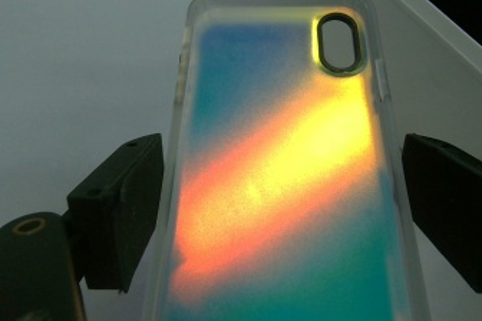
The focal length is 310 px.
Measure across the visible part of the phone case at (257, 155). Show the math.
Actual size: about 6.5 cm
Edges: (168, 155), (395, 155)
Size in the image = 395 - 168 = 227 px
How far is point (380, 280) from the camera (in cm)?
7.5
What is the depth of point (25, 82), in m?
0.164
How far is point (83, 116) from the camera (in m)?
0.168
